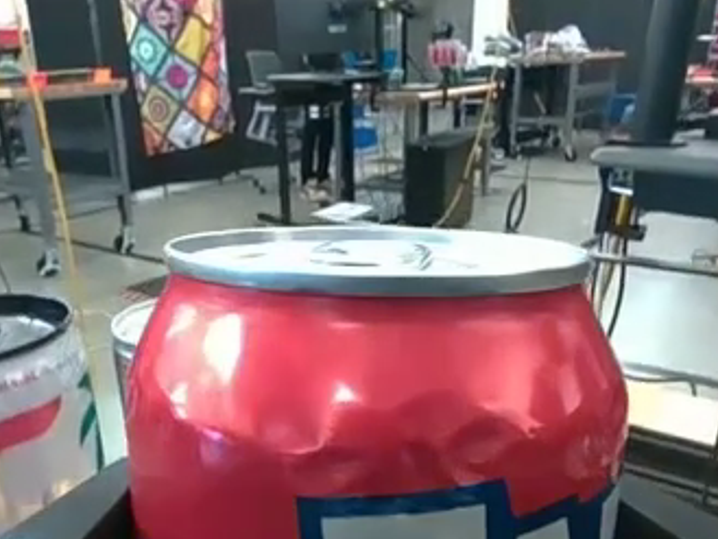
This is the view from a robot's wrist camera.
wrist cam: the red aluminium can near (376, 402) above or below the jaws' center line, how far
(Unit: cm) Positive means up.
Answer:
3.0
